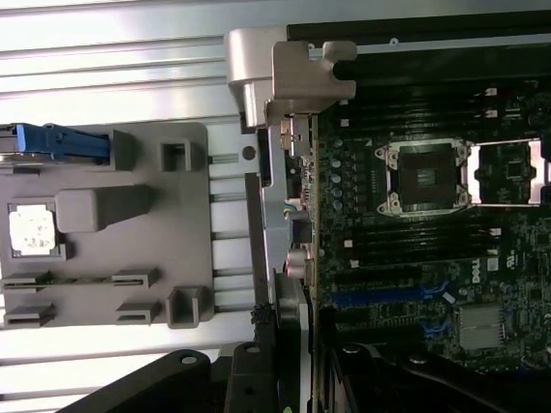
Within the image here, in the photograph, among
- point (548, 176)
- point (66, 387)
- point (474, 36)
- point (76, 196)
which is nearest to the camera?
point (474, 36)

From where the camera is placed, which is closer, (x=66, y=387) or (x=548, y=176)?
(x=548, y=176)

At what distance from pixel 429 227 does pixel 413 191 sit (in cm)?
4.0

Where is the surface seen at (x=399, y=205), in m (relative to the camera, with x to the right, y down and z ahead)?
(0.124, -0.001, 0.380)

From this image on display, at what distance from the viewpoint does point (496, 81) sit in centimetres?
37.0

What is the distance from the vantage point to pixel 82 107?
1.252ft

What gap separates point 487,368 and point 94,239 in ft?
1.427

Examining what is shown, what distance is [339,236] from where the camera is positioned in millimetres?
381

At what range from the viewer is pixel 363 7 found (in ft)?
1.239

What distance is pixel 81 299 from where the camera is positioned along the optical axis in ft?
1.293

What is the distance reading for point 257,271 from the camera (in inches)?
15.21

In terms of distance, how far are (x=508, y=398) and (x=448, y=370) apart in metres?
0.015

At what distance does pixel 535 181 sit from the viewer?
335mm

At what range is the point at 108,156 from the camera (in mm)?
347

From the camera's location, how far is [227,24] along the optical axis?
1.233 feet

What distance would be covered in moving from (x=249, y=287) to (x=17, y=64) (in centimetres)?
32.5

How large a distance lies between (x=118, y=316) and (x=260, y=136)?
0.887 ft

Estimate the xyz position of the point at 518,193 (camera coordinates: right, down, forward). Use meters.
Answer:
(0.247, -0.013, 0.384)

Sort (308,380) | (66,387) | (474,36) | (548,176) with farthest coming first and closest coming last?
1. (66,387)
2. (548,176)
3. (474,36)
4. (308,380)

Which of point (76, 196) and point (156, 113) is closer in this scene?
point (76, 196)

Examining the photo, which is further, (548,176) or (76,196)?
(548,176)

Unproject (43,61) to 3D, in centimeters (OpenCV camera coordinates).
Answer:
(-23.2, -14.5, 37.7)

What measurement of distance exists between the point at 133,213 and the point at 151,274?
72 mm
